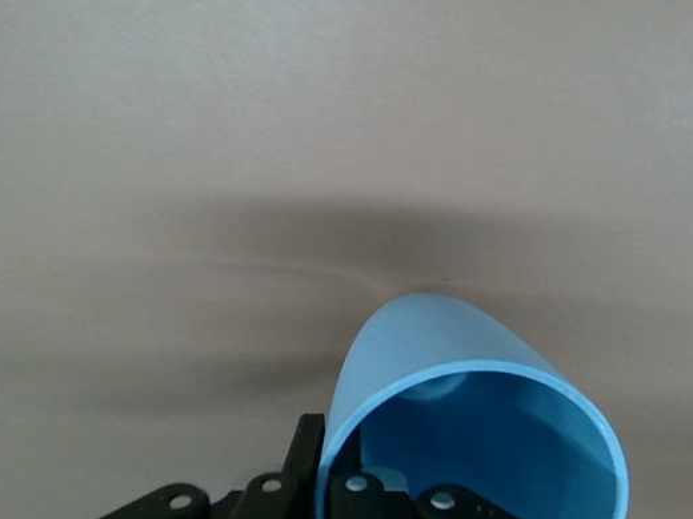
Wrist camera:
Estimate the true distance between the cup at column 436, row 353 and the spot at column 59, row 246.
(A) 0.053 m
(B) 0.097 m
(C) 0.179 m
C
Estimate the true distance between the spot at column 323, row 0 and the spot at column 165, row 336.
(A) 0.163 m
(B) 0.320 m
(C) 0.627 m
A
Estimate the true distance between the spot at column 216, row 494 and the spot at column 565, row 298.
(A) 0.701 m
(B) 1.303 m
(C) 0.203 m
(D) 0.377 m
C
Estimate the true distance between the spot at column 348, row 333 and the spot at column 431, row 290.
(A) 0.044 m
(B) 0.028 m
A
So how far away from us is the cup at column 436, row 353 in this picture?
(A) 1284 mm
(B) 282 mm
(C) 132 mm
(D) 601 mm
C
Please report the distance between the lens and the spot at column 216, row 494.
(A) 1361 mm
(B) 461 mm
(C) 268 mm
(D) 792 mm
C
